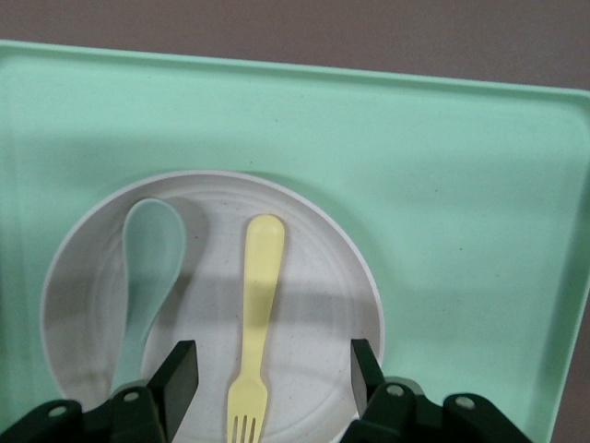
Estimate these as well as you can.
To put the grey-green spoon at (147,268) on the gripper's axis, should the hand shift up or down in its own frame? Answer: Up
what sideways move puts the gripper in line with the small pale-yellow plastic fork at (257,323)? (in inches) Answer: Left: 0.5 inches
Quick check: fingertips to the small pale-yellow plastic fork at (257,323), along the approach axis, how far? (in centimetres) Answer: Around 5.5 centimetres
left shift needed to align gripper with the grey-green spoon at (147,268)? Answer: Yes
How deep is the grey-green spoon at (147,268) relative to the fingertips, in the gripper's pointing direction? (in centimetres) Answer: Around 4.5 centimetres
